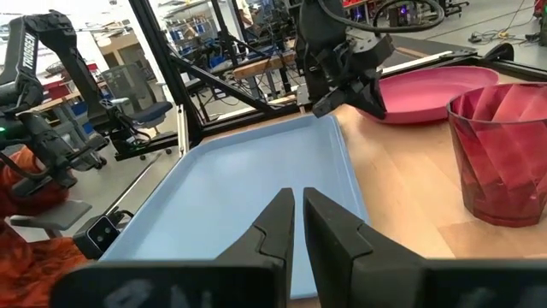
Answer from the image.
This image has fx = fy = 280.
Please say if the cup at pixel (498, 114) is on the left or right of the tool.
A) right B) left
A
Along the direction of approach, how far does the cup lie ahead of the tips?
A) 33.5 centimeters B) 16.9 centimeters
B
